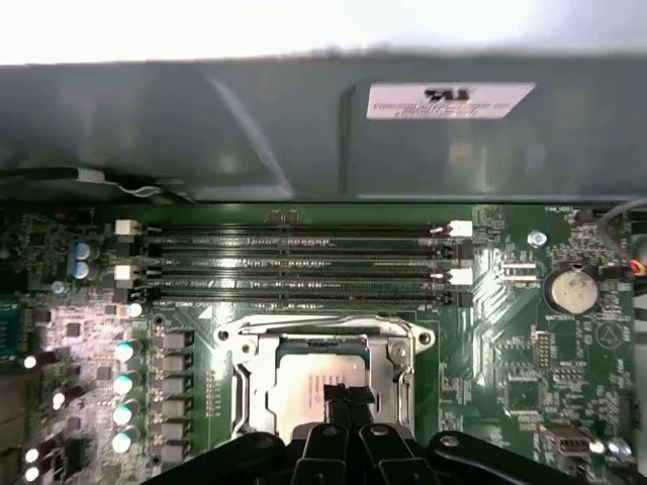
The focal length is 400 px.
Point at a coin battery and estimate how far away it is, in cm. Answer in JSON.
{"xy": [570, 291], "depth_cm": 17.8}
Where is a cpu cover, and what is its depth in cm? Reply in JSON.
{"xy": [251, 380], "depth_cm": 18.3}
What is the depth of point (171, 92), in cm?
8.0
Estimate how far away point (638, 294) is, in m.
0.194
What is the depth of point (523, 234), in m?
0.185
